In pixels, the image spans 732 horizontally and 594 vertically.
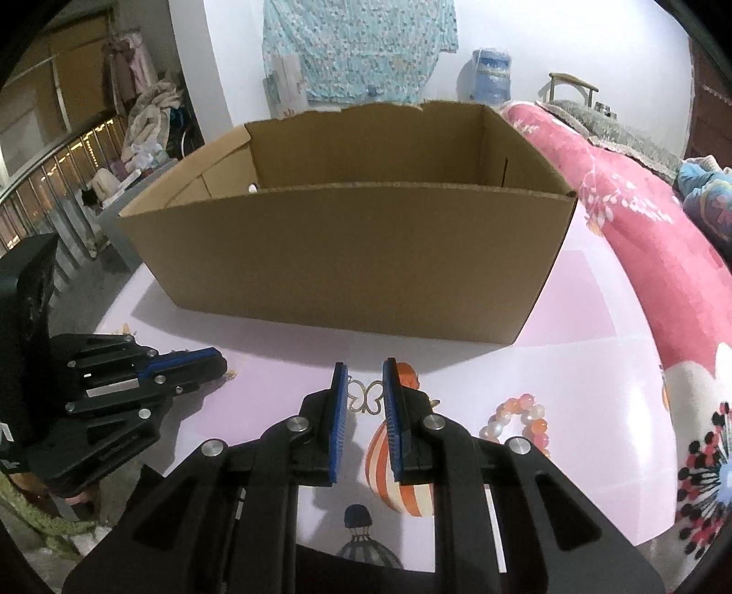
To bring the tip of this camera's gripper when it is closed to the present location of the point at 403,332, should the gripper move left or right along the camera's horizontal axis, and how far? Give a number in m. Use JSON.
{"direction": "right", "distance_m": 0.025}

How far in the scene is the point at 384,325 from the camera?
17.9cm

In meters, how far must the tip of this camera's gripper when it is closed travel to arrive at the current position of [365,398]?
0.04

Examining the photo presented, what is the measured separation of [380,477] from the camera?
0.13 meters

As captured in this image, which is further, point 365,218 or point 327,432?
point 365,218

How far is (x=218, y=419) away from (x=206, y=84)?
1846mm

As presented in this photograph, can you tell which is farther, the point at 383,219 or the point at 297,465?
the point at 383,219

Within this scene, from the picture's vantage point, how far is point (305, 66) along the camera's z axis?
4.617ft

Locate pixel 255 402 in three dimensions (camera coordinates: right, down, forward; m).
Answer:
(-0.071, 0.066, 0.166)

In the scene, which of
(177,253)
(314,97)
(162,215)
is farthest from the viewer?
(314,97)

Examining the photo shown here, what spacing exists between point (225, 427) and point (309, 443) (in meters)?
0.12

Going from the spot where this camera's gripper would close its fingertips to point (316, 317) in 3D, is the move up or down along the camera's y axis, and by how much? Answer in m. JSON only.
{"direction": "up", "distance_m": 0.025}

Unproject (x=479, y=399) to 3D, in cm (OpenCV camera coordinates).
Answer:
(6.9, 5.8, 15.0)

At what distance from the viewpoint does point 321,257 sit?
5.54 inches

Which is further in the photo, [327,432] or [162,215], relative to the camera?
[162,215]

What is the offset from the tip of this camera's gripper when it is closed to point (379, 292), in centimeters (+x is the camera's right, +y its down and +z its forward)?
(0.8, -4.1, 2.4)

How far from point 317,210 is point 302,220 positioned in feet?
0.04

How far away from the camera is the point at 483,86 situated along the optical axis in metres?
1.23

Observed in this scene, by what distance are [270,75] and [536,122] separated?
1861mm

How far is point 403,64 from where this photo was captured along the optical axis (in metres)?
1.34

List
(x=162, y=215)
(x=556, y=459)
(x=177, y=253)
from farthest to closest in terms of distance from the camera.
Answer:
(x=177, y=253) > (x=162, y=215) > (x=556, y=459)

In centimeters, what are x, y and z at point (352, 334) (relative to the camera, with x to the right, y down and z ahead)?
(-0.8, 2.3, 19.3)

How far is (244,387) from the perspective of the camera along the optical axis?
174mm

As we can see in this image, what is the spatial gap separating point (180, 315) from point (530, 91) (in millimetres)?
2217

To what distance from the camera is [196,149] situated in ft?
5.20

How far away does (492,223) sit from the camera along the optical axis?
104mm
